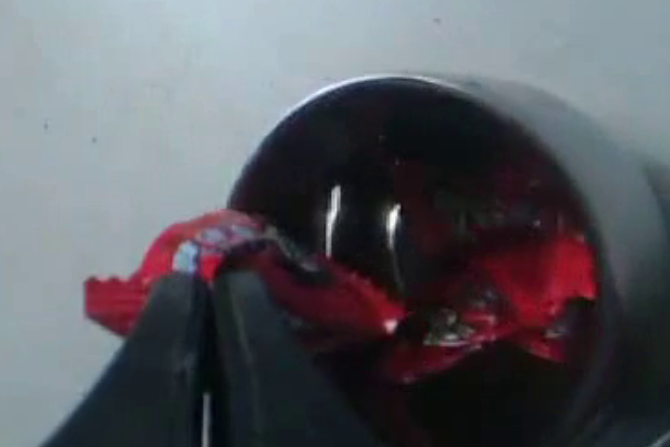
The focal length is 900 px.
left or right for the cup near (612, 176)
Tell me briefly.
Confirmed: right.
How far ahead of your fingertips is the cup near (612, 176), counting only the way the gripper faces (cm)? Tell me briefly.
Around 3.8 cm to go.
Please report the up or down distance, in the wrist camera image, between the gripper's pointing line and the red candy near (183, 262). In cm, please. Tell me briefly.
Just 1.0 cm up.
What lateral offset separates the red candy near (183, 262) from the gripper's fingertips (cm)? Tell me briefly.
About 0.3 cm left.
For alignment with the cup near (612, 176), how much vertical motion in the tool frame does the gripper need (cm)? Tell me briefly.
The cup near (612, 176) is 0.5 cm up.
